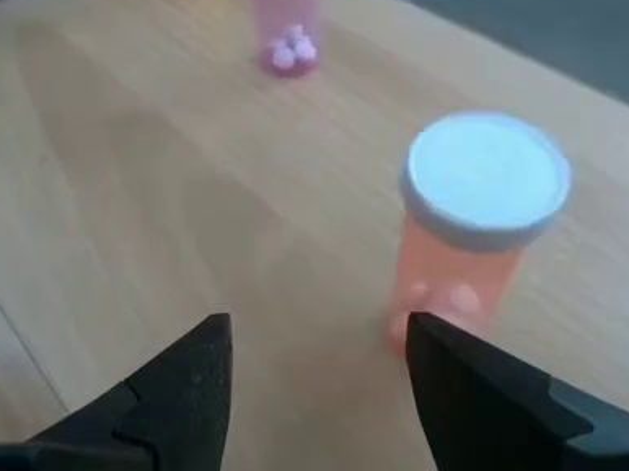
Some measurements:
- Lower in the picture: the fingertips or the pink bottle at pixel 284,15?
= the fingertips
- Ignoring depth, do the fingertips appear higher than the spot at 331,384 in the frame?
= yes
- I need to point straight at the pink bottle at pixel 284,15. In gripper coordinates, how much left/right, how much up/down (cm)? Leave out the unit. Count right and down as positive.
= -0.9, -6.7
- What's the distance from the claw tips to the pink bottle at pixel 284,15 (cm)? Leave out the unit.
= 12.7
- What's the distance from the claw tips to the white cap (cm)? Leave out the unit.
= 4.6
